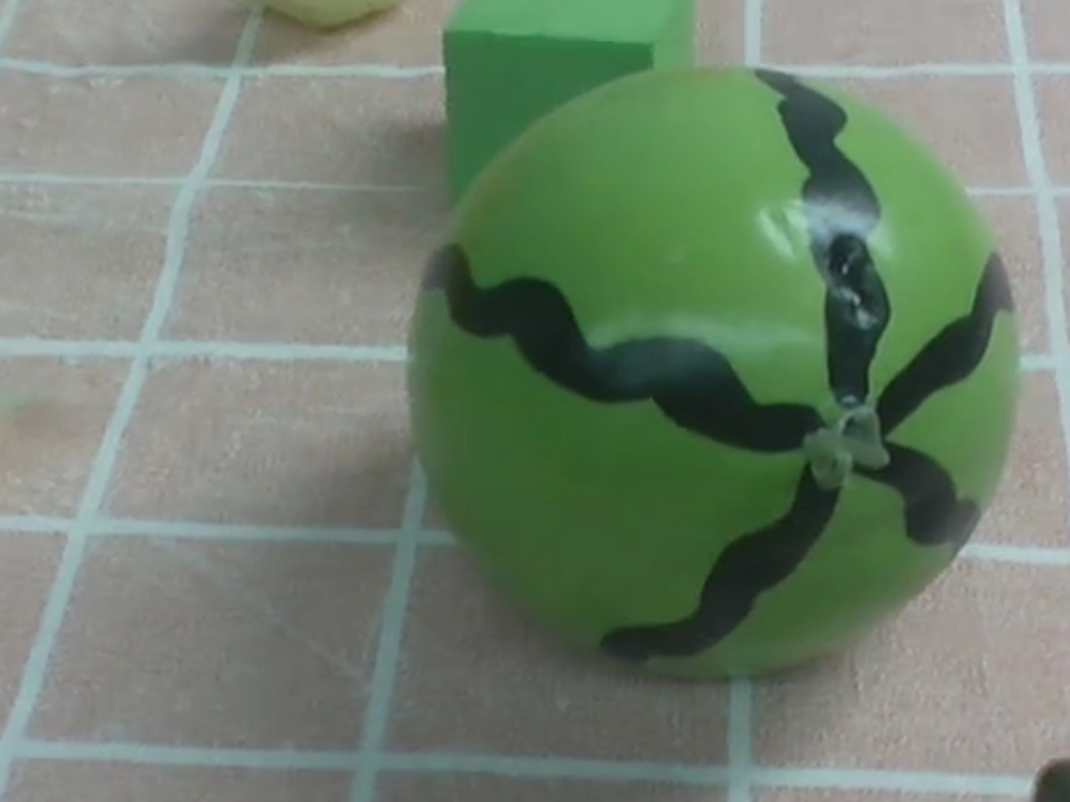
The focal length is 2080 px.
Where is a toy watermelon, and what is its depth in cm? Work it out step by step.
Pixel: (715, 311)
Opposite edges: (409, 373), (1018, 373)
Apparent span = 1018 - 409 = 609 px
Actual span ~ 7.3 cm
Distance from the camera = focal length * actual span / apparent span = 2080 * 7.3 / 609 = 24.9 cm
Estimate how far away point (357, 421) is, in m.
0.321
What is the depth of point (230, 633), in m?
0.292
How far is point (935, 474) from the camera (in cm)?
23.8
